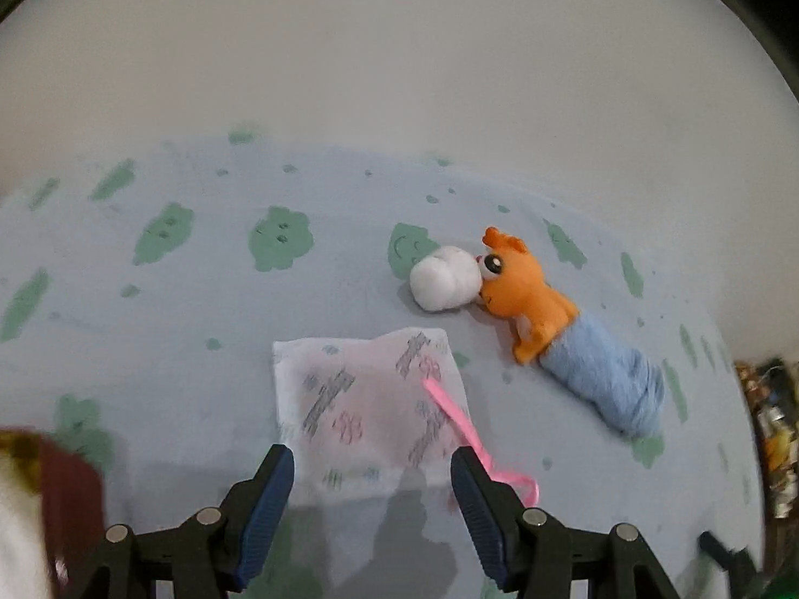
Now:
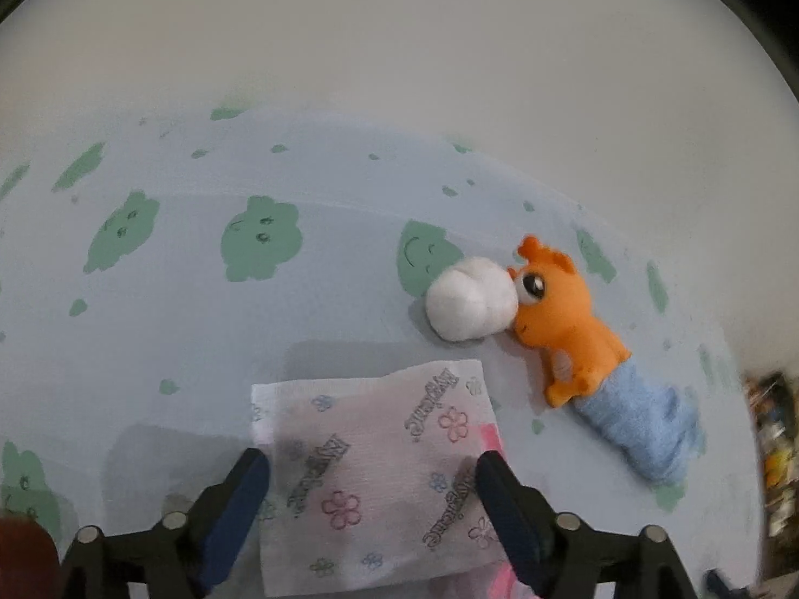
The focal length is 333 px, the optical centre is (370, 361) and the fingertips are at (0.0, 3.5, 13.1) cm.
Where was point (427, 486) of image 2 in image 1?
[413, 411]
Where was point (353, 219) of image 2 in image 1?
[353, 224]
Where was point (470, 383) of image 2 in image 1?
[439, 344]
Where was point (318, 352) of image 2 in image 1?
[327, 320]
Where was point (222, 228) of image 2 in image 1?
[249, 231]
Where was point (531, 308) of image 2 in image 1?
[492, 282]
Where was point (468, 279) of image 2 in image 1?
[439, 262]
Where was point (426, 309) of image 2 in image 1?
[410, 288]
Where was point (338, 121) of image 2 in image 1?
[336, 143]
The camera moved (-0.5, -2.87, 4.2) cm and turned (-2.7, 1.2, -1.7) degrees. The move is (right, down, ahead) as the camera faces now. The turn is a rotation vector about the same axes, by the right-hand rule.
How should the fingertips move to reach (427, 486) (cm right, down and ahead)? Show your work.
Same point in image 1: (413, 411)
Lens distortion: too large to triangulate
Depth ≈ 11.3 cm
Right of the camera ≈ 2.1 cm
Down from the camera ≈ 4.5 cm
From the fingertips = (right, down, depth) − fingertips = (2.1, 4.5, 11.3) − (0.0, 3.5, 13.1) = (2.1, 1.0, -1.8) cm
Is that point where the fingertips would close? maybe
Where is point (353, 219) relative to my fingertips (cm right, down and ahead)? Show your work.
Same point in image 1: (353, 224)
Lens distortion: too large to triangulate
Depth ≈ 18.2 cm
Right of the camera ≈ -1.0 cm
Down from the camera ≈ -8.3 cm
From the fingertips = (right, down, depth) − fingertips = (-1.0, -8.3, 18.2) − (0.0, 3.5, 13.1) = (-1.0, -11.8, 5.1) cm
Is that point where the fingertips would close? no
